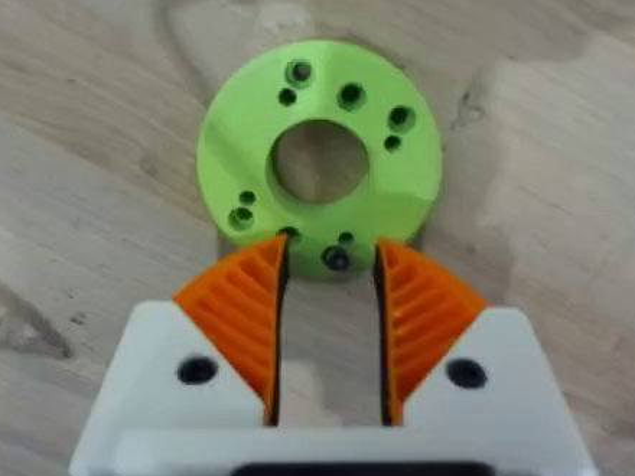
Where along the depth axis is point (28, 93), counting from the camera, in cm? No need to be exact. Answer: Maybe 20 centimeters.
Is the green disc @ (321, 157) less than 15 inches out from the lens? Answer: yes
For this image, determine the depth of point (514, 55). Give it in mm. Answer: I'd say 188 millimeters.
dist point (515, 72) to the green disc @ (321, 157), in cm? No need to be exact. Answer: Best guess: 8 centimeters.
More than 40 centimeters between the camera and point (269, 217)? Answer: no
